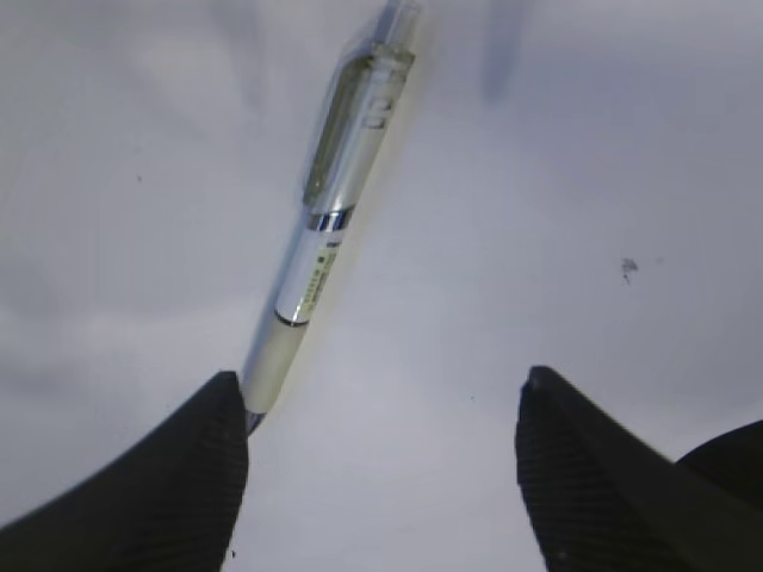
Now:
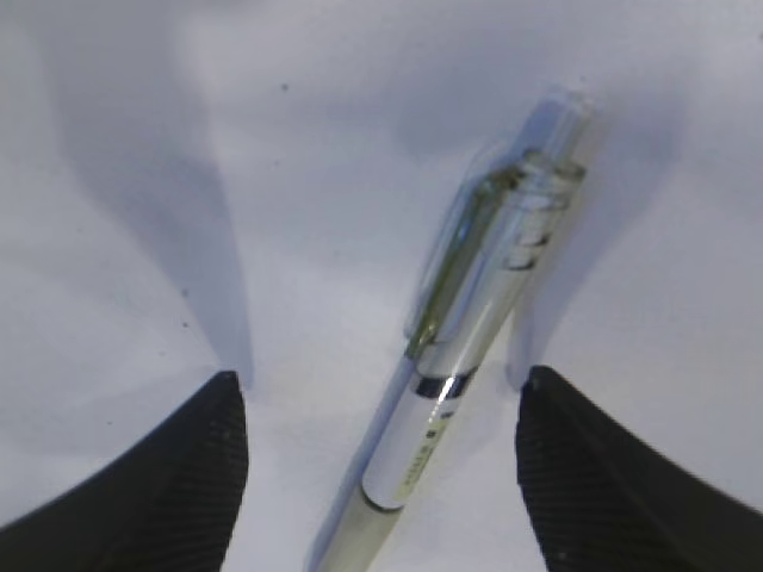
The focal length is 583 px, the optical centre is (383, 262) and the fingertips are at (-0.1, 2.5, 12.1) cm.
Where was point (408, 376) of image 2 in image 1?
[305, 219]
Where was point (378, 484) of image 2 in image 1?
[285, 302]
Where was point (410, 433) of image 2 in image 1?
[307, 260]
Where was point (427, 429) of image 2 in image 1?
[318, 256]
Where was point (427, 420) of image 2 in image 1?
[318, 248]
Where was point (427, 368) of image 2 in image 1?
[317, 209]
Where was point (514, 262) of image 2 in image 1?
[371, 122]
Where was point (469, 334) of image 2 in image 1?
[345, 177]
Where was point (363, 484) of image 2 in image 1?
[276, 307]
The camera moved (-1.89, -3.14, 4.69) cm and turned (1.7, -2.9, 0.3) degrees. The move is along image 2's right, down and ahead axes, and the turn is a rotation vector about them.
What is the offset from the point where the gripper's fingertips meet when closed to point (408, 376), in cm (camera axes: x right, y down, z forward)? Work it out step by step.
Same point in image 1: (305, 219)
Lens distortion: small
With the camera's turn undone = (305, 219) rotated by (-1.7, 2.9, -0.3) degrees = (335, 237)
Disparity in y = 237 - 376 = -139 px
Pixels from centre = 237 - 262 = -25 px
Depth = (focal length * move down - pixels from centre * move ahead) / disparity = (583 * (-3.14) - (-25) * 4.69) / (-139) = (-1830.62 - (-117.25)) / (-139) = -1713.37 / (-139) = 12.3 cm
Right of the camera = (x - centre x) * depth / focal length = (408 - 383) * 12.3 / 583 = 0.5 cm
Down from the camera = (y - centre y) * depth / focal length = (376 - 262) * 12.3 / 583 = 2.4 cm
Offset = (right, down, depth) - fingertips = (0.5, 2.4, 12.3) - (-0.1, 2.5, 12.1) = (0.6, -0.1, 0.2) cm
Would the fingertips close on that exact spot? yes
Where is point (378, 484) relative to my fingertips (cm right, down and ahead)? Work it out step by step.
Same point in image 1: (285, 302)
Lens distortion: small
With the camera's turn undone = (285, 302) rotated by (-1.7, 2.9, -0.3) degrees = (315, 320)
Disparity in y = 320 - 484 = -164 px
Pixels from centre = 320 - 262 = 58 px
Depth = (focal length * move down - pixels from centre * move ahead) / disparity = (583 * (-3.14) - 58 * 4.69) / (-164) = (-1830.62 - 272.02) / (-164) = -2102.64 / (-164) = 12.8 cm
Right of the camera = (x - centre x) * depth / focal length = (378 - 383) * 12.8 / 583 = -0.1 cm
Down from the camera = (y - centre y) * depth / focal length = (484 - 262) * 12.8 / 583 = 4.9 cm
Offset = (right, down, depth) - fingertips = (-0.1, 4.9, 12.8) - (-0.1, 2.5, 12.1) = (0.0, 2.4, 0.7) cm
Would the fingertips close on that exact spot? no
